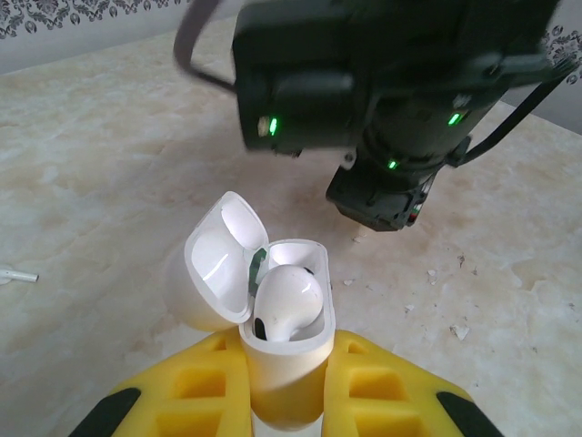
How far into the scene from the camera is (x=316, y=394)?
7.8 centimetres

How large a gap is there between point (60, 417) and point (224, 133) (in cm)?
31.9

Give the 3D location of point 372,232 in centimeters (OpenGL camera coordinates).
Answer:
(8.6, -1.1, -35.1)

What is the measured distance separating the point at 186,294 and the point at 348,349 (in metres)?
0.038

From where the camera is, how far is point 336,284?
305 millimetres

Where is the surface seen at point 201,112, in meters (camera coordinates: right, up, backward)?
(-0.107, 0.139, -0.455)

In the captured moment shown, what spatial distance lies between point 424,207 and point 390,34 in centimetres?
27.6

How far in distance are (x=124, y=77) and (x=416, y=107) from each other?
0.456 metres

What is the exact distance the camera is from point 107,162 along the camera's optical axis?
1.221ft

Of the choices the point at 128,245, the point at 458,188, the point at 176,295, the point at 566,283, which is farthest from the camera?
the point at 458,188

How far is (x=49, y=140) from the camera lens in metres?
0.384

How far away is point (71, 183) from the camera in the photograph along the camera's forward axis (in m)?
0.346

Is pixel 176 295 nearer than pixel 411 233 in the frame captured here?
Yes

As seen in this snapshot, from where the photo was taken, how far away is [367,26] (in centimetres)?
13.9

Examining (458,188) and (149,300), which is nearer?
(149,300)

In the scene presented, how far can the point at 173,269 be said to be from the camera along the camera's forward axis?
0.243 ft

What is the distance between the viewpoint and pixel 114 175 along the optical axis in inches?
14.20

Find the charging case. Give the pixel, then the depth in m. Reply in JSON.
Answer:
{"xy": [284, 378], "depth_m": 0.074}
